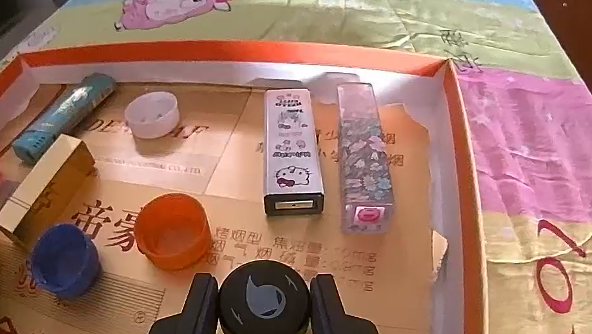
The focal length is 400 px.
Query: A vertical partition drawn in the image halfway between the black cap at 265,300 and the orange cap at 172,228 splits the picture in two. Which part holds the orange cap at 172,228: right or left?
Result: left
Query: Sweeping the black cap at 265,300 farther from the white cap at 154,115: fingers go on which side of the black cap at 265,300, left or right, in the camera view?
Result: left
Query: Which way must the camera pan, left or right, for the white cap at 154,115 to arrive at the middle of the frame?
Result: left
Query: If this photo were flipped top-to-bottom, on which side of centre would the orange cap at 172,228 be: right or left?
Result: left
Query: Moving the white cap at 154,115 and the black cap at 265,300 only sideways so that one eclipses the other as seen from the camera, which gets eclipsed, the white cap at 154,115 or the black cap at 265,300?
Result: the white cap
